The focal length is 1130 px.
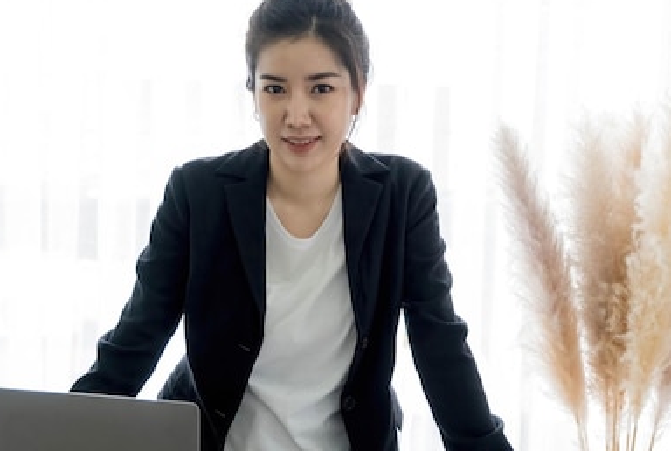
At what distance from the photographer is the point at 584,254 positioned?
2.61 metres

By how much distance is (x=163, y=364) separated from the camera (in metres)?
3.33

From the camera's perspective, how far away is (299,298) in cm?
195

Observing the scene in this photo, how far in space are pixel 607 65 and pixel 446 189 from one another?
0.59 m

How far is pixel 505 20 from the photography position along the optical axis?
3.29m

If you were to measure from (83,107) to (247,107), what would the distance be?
48 cm

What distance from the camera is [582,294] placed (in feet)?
8.61

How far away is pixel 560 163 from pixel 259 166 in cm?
152

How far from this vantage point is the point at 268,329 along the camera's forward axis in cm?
193

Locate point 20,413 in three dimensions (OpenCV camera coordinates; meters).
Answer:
(-0.41, 0.25, 1.47)

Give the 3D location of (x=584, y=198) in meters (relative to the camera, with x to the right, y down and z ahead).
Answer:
(0.57, -0.06, 2.61)

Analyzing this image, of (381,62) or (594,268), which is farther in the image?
(381,62)

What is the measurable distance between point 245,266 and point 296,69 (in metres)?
0.35

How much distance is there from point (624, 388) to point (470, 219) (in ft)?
2.82

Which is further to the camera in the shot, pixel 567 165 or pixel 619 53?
pixel 619 53

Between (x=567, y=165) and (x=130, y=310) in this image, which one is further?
(x=567, y=165)

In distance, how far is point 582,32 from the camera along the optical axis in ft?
10.8

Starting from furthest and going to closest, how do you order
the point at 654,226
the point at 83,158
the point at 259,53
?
1. the point at 83,158
2. the point at 654,226
3. the point at 259,53

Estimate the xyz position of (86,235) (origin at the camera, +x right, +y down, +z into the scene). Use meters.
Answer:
(-0.73, 0.03, 3.28)

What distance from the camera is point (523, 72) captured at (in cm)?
331

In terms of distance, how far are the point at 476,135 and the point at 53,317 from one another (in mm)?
1363

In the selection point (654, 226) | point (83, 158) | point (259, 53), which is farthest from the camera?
point (83, 158)

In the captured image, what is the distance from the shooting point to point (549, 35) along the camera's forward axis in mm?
3311
